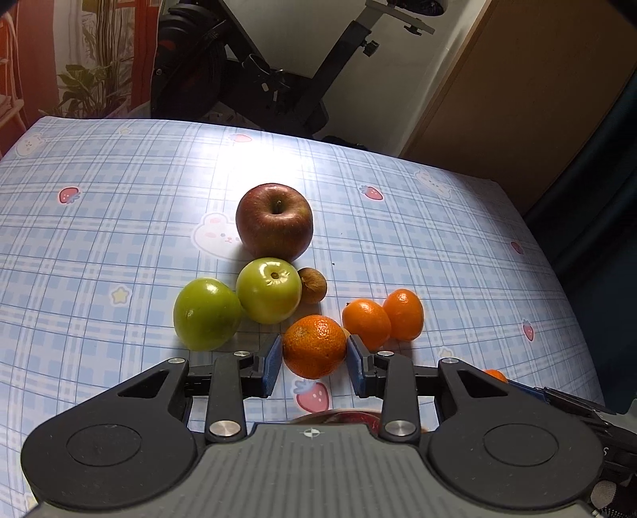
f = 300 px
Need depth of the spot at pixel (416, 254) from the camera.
12 in
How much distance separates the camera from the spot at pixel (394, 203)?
14 in
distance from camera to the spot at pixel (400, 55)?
34 in
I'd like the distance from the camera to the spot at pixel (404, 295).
9 in
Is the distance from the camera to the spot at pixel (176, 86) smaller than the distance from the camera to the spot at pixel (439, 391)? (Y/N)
N
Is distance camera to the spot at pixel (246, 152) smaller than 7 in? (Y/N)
N
